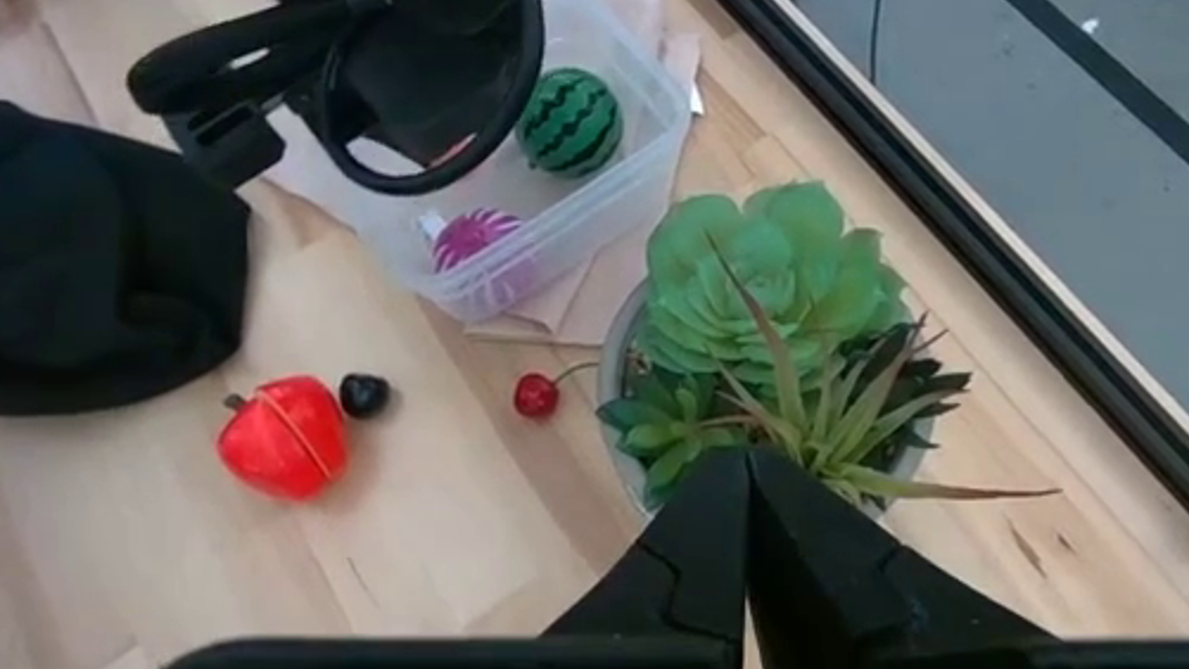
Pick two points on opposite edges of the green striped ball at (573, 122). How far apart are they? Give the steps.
True span ≈ 5.6 cm
Edge pixels: (551, 171), (595, 76)
Span in the image = sqrt((595 - 551)^2 + (171 - 76)^2) = 105 px
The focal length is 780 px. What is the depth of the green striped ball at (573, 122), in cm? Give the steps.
Distance = focal length * true span / span in the image = 780 * 5.6 / 105 = 41.6 cm
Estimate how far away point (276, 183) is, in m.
0.468
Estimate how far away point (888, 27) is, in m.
1.533
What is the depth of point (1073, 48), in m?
1.514
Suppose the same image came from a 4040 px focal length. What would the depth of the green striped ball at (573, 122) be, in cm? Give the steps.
Distance = focal length * true span / span in the image = 4040 * 5.6 / 105 = 215.5 cm
